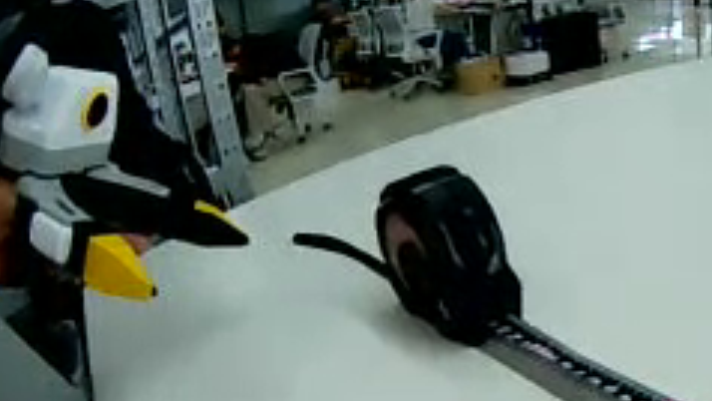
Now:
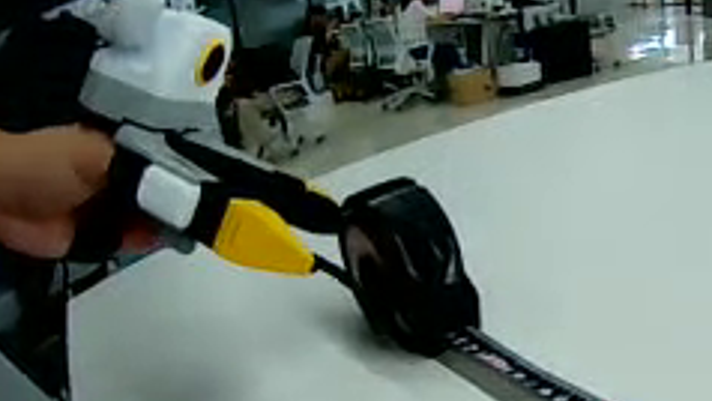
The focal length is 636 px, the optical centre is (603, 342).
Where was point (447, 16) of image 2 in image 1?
[455, 5]
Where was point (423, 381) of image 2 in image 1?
[464, 369]
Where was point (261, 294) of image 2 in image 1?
[294, 281]
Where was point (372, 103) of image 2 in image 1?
[379, 91]
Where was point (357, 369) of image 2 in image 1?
[396, 356]
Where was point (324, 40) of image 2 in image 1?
[332, 27]
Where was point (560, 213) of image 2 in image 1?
[590, 204]
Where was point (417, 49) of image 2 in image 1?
[425, 37]
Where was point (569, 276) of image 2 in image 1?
[605, 266]
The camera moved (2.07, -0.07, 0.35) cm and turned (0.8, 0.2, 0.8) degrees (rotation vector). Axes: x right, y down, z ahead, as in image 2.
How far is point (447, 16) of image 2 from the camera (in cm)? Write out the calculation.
Same point in image 1: (455, 5)
Lens distortion: too large to triangulate
Depth ≈ 462.1 cm
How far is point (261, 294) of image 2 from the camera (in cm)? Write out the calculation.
Same point in image 1: (294, 281)
Lens distortion: too large to triangulate
Depth ≈ 43.0 cm
